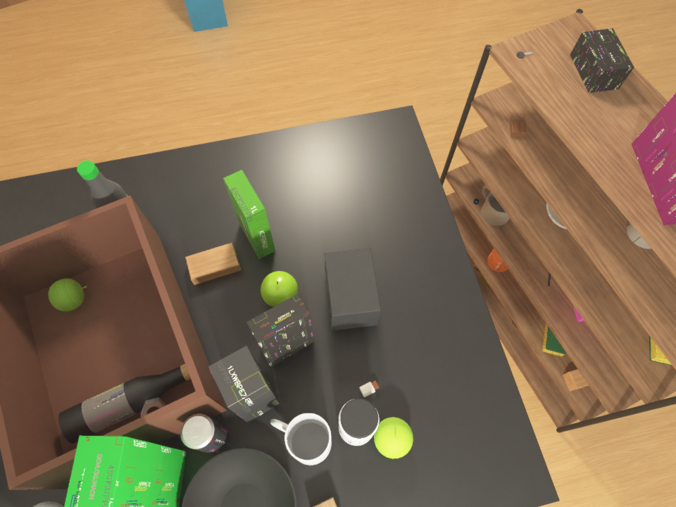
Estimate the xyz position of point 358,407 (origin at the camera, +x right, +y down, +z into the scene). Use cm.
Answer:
(3.3, 24.8, 82.7)

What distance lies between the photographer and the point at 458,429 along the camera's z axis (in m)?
0.938

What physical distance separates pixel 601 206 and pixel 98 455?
3.799 feet

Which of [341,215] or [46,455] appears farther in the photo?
[341,215]

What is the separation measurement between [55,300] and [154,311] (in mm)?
180

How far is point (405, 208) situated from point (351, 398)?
42.6 cm

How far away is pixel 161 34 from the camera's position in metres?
2.432

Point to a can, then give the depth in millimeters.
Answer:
(204, 434), 805 millimeters

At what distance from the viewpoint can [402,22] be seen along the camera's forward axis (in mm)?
2473

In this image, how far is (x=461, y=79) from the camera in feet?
7.635

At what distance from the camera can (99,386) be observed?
3.160ft

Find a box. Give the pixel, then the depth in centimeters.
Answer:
(282, 329), 83.3 centimeters

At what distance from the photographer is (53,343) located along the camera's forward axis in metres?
0.997

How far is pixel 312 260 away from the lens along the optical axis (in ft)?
3.531

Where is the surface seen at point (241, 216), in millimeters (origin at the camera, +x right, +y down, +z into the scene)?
(-181, -70, 968)

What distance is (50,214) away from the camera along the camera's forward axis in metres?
1.118

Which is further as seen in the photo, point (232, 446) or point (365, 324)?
point (365, 324)

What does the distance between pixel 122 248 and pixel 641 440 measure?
169.5cm

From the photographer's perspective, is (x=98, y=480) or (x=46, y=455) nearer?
(x=98, y=480)
